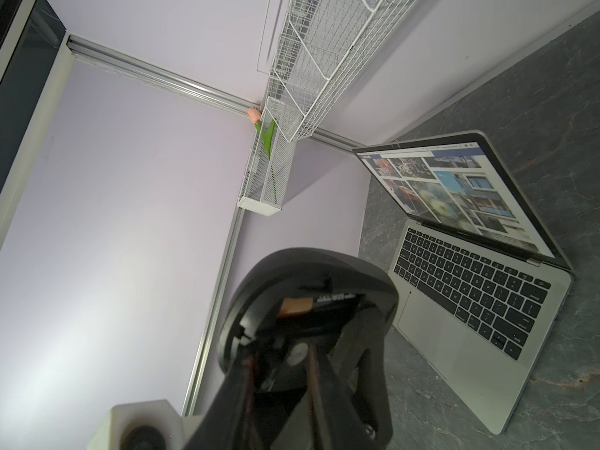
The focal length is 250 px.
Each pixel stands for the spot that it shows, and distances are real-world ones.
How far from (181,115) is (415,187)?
690mm

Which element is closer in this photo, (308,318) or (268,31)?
(308,318)

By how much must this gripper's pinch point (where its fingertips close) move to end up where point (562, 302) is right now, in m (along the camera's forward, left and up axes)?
(0.226, -0.310, -0.035)

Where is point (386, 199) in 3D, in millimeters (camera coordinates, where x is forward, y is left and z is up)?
(721, -236, 67)

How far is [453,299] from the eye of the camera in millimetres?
451

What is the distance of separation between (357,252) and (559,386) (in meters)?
0.545

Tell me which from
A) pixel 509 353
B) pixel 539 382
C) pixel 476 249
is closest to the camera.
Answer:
pixel 539 382

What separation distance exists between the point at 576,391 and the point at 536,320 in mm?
69

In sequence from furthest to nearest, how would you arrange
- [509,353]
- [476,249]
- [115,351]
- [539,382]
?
[115,351] > [476,249] > [509,353] > [539,382]

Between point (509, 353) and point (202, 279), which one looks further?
point (202, 279)

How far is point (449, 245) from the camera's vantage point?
484 mm

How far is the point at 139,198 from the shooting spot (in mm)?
692

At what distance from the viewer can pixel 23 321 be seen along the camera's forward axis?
1.930 ft

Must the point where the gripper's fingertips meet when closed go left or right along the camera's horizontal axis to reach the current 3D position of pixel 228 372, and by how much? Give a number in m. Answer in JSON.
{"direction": "left", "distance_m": 0.017}

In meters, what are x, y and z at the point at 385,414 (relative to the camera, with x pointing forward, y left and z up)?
(0.119, -0.038, -0.079)

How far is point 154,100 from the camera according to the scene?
0.728 meters

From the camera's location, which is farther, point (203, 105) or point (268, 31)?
point (203, 105)

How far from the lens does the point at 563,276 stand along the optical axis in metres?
0.325

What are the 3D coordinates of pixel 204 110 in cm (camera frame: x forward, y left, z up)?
(77.3, 30.5, 34.2)

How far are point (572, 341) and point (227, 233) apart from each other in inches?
27.33

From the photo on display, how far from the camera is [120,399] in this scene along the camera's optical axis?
0.633 m

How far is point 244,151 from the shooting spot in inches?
31.41

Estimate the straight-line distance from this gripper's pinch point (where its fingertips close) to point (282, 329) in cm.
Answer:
1.1

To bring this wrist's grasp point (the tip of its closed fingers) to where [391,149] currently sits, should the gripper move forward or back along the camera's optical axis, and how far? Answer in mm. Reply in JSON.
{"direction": "forward", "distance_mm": 316}

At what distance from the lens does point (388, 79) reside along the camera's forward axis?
59.1 centimetres

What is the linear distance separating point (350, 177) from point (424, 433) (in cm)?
63.8

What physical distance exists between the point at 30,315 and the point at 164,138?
556 millimetres
